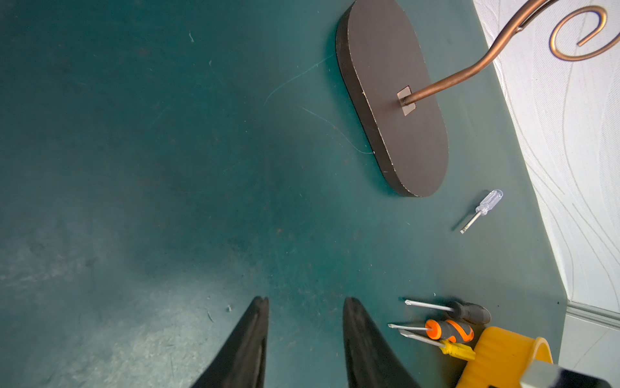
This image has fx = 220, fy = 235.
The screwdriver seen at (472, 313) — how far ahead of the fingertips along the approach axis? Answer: 13.3 centimeters
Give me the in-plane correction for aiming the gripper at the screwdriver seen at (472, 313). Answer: right: 23.0 centimeters, down: 19.2 centimeters
